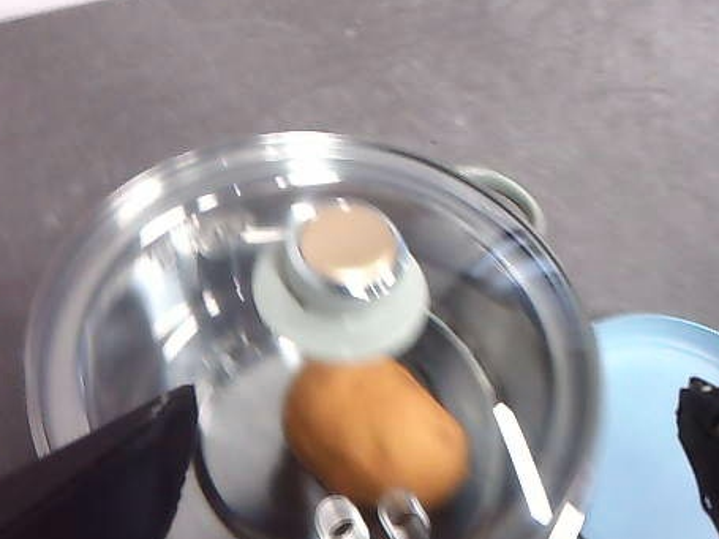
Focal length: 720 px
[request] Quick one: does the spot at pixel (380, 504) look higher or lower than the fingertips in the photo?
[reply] In the photo, the spot at pixel (380, 504) appears lower than the fingertips.
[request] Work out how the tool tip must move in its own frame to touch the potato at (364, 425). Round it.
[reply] Move 4 cm to the left, 11 cm down and 16 cm forward.
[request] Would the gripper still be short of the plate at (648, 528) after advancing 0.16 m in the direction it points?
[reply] Yes.
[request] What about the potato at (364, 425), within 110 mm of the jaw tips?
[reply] No.
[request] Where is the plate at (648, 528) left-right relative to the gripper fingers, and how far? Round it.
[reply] About 12 cm to the right, I think.
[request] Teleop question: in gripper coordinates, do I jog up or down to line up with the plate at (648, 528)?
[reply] In the end effector's frame, pointing straight at the plate at (648, 528) requires the gripper to move down.
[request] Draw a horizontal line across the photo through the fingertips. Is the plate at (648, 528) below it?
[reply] Yes.
